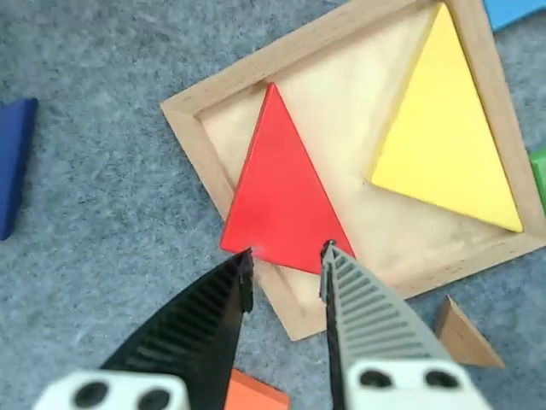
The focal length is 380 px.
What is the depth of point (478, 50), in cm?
14.2
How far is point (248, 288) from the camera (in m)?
0.122
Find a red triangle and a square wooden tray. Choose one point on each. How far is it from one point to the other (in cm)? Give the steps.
Red triangle: at (281, 215), depth ≈ 15.9 cm
Square wooden tray: at (338, 70), depth ≈ 15.1 cm
Difference in the image plane ≈ 6.1 cm
Depth difference = 15.9 - 15.1 = 0.8 cm
Distance = √(difference in the image plane² + depth difference²) = √(6.1² + 0.8²) = 6.2 cm
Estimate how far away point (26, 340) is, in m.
0.198
